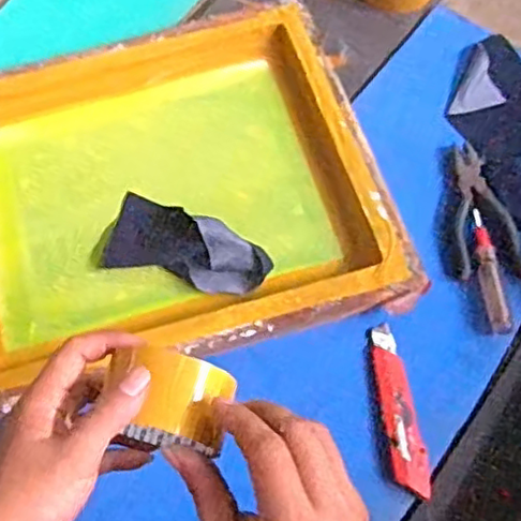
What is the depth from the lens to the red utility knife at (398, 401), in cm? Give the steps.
Edges: (384, 324), (420, 499)
Actual size parallel to the image plane ≈ 16.3 cm
Size in pixels = sqrt((420 - 384)^2 + (499 - 324)^2) = 179 px
Focal length ≈ 700 px
Distance = focal length * actual size / size in pixels = 700 * 16.3 / 179 = 63.7 cm
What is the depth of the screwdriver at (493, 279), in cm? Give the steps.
Edges: (473, 208), (502, 334)
Actual size parallel to the image plane ≈ 12.7 cm
Size in pixels = sqrt((502 - 473)^2 + (334 - 208)^2) = 129 px
Distance = focal length * actual size / size in pixels = 700 * 12.7 / 129 = 68.9 cm
